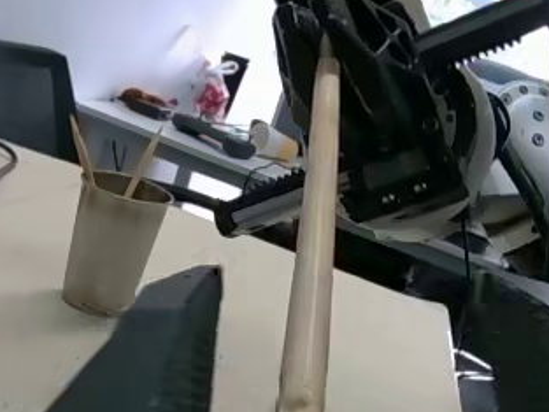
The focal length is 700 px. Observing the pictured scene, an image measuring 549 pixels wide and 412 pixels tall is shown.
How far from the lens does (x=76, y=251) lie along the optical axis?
1.517 feet

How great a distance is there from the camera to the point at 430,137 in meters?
0.211

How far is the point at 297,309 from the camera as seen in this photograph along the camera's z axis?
89 mm

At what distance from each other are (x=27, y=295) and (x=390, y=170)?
0.318 metres

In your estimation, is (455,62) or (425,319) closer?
(455,62)

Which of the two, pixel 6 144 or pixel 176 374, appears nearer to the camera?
pixel 176 374

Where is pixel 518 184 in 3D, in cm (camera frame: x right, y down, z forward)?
(11.1, -0.9, 31.3)

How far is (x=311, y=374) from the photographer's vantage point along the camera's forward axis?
0.074 metres

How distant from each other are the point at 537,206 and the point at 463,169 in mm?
100

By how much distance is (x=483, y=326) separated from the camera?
0.329ft

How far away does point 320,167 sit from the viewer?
119 millimetres

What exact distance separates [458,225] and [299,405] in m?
0.192

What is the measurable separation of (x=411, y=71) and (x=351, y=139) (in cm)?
2.7

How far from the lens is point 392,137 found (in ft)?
0.670

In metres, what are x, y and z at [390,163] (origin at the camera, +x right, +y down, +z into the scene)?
(0.035, -0.013, 0.212)

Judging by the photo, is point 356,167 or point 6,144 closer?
point 356,167

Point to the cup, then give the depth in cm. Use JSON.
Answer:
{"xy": [111, 242], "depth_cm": 45.3}

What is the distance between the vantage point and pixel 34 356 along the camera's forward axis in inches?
15.05
